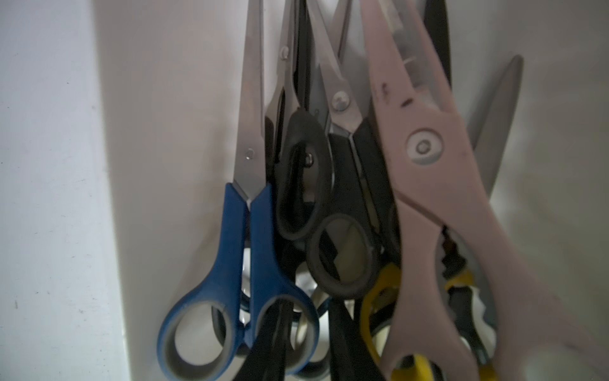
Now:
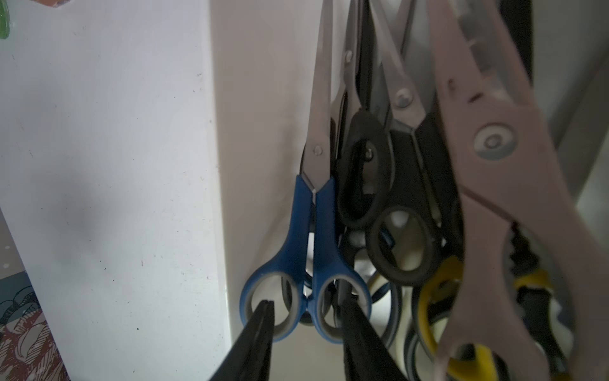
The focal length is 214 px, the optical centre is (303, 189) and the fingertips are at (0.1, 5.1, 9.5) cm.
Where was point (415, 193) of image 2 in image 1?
[355, 200]
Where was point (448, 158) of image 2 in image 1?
[384, 164]
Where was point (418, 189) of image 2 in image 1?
[358, 195]
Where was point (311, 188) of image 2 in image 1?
[245, 198]
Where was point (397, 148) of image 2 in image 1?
[336, 153]
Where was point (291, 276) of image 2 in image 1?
[223, 303]
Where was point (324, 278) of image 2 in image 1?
[264, 300]
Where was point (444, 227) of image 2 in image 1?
[382, 234]
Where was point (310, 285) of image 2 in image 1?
[248, 309]
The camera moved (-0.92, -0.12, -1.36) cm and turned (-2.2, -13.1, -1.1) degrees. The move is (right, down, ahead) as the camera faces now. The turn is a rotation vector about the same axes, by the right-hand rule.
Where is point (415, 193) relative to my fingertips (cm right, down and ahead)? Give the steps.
Same point in image 1: (355, 200)
Lens distortion: small
With the camera's turn undone = (355, 200) rotated by (2.2, 13.1, 1.1) degrees = (411, 194)
Disparity in x = 411 - 415 = -4 px, too small to triangulate
Depth by eye ≈ 8.8 cm
Right of the camera = (x - centre x) * depth / focal length = (415 - 303) * 8.8 / 214 = 4.6 cm
Down from the camera = (y - centre y) * depth / focal length = (193 - 189) * 8.8 / 214 = 0.2 cm
From the fingertips = (right, down, depth) - fingertips = (4.6, 0.2, 8.8) - (0.1, 5.1, 9.5) = (4.5, -4.9, -0.7) cm
Between the fingers? no
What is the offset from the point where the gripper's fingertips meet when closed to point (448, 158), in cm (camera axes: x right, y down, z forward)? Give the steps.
Same point in image 1: (384, 164)
Lens distortion: small
With the camera's turn undone = (384, 164) rotated by (2.2, 13.1, 1.1) degrees = (448, 154)
Disparity in y = 154 - 158 = -4 px, too small to triangulate
Depth by eye ≈ 8.2 cm
Right of the camera = (x - centre x) * depth / focal length = (448 - 303) * 8.2 / 214 = 5.6 cm
Down from the camera = (y - centre y) * depth / focal length = (158 - 189) * 8.2 / 214 = -1.2 cm
From the fingertips = (right, down, depth) - fingertips = (5.6, -1.2, 8.2) - (0.1, 5.1, 9.5) = (5.5, -6.3, -1.3) cm
Between the fingers? no
